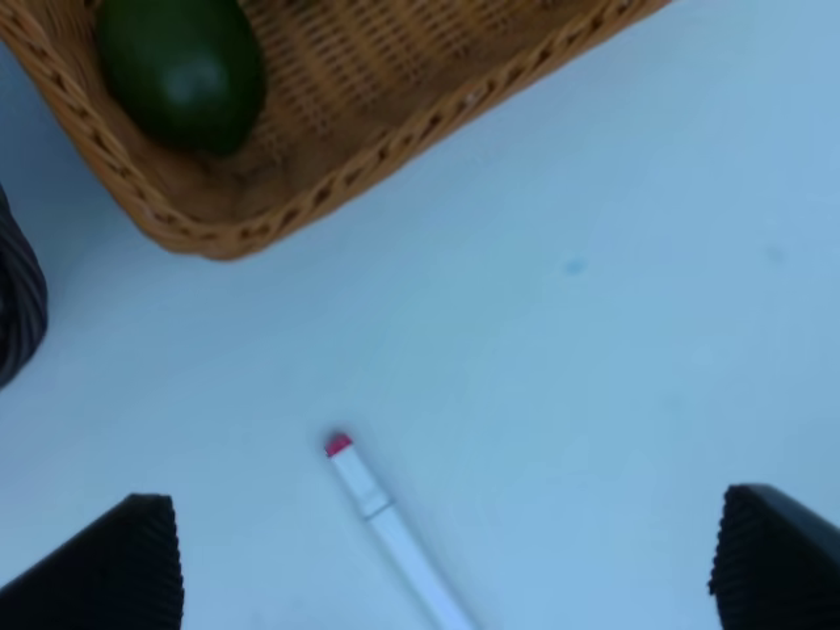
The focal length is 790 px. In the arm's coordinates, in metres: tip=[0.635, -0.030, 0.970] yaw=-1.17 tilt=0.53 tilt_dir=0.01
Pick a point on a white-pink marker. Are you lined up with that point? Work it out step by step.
White-pink marker: pixel (377, 508)
Where the gripper would land: (321, 429)
Error right in the picture: about 0.025 m
Error up in the picture: about -0.034 m
Picture right, in the arm's axes = (cos(yaw), sin(yaw)) = (cos(-1.17), sin(-1.17)) = (0.390, -0.921)
Picture up, in the arm's axes = (-sin(yaw), cos(yaw)) = (0.921, 0.390)
Move = error right * picture right + error up * picture up = 0.025 * (0.390, -0.921) + (-0.034) * (0.921, 0.390) = (-0.022, -0.036) m
Goal = tip + move = (0.635, -0.030) + (-0.022, -0.036) = (0.613, -0.066) m
Distance to move = sqrt((-0.022)^2 + (-0.036)^2) = 0.042 m
Lined up (within 0.02 m)? 0.042 >= 0.02, so no
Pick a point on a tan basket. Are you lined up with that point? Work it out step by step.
Tan basket: pixel (377, 78)
Where the gripper would land: (321, 429)
Error right in the picture: about 0.023 m
Error up in the picture: about 0.153 m
Picture right, in the arm's axes = (cos(yaw), sin(yaw)) = (cos(-1.17), sin(-1.17)) = (0.390, -0.921)
Picture up, in the arm's axes = (-sin(yaw), cos(yaw)) = (0.921, 0.390)
Move = error right * picture right + error up * picture up = 0.023 * (0.390, -0.921) + 0.153 * (0.921, 0.390) = (0.150, 0.038) m
Goal = tip + move = (0.635, -0.030) + (0.150, 0.038) = (0.785, 0.008) m
Distance to move = sqrt(0.150^2 + 0.038^2) = 0.155 m
Lined up (within 0.02 m)? 0.155 >= 0.02, so no
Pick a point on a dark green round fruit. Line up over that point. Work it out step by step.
Dark green round fruit: pixel (181, 59)
Where the gripper would land: (321, 429)
Error right in the picture: about -0.054 m
Error up in the picture: about 0.138 m
Picture right, in the arm's axes = (cos(yaw), sin(yaw)) = (cos(-1.17), sin(-1.17)) = (0.390, -0.921)
Picture up, in the arm's axes = (-sin(yaw), cos(yaw)) = (0.921, 0.390)
Move = error right * picture right + error up * picture up = -0.054 * (0.390, -0.921) + 0.138 * (0.921, 0.390) = (0.106, 0.104) m
Goal = tip + move = (0.635, -0.030) + (0.106, 0.104) = (0.741, 0.074) m
Distance to move = sqrt(0.106^2 + 0.104^2) = 0.148 m
Lined up before moving (within 0.02 m)? 0.148 >= 0.02, so no
